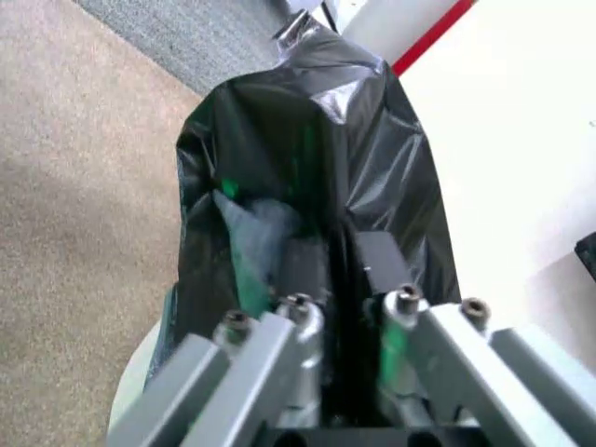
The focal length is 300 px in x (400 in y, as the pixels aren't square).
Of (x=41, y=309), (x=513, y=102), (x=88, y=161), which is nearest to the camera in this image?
(x=41, y=309)

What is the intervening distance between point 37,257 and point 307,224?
0.310 m

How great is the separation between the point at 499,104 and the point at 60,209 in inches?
25.91

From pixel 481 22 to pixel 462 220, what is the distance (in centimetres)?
29.6

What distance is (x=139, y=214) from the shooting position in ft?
1.309

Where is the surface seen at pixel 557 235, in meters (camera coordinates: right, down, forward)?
(0.379, 0.010, 0.436)

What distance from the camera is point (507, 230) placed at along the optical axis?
47.7 centimetres

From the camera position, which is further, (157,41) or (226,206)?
(157,41)

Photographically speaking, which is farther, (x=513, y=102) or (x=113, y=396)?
(x=513, y=102)

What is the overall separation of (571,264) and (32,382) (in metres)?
0.636

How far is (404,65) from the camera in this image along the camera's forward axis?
2.746 feet

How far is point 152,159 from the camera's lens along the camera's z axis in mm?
448

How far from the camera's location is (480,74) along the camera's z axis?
55.8 centimetres

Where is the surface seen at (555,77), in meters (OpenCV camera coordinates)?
(0.413, -0.176, 0.479)

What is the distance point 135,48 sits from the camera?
0.504 meters

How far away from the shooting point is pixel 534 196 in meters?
0.465

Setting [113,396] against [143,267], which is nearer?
[113,396]

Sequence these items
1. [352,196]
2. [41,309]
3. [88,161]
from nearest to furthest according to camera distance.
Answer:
[352,196]
[41,309]
[88,161]

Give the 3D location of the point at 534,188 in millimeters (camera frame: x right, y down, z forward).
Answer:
(370, -43, 467)

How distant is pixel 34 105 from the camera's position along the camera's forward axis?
0.347 m

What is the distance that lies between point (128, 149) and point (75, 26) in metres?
0.155

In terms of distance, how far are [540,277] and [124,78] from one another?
0.661 meters

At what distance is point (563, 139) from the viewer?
0.455 meters
